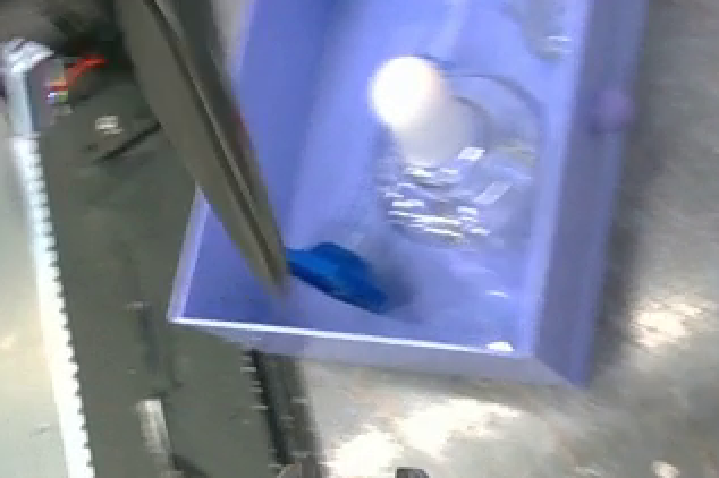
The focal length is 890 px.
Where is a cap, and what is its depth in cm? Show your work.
Location: (429, 123)
Endpoints: (390, 130), (450, 89)
Size in pixels = √((450 - 390)² + (130 - 89)²) = 73 px
Physical size ≈ 2.6 cm
Depth = focal length · physical size / size in pixels = 890 · 2.6 / 73 = 31.7 cm
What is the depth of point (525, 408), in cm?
38.8
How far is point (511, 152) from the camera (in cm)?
35.3
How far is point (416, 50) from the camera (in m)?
0.450
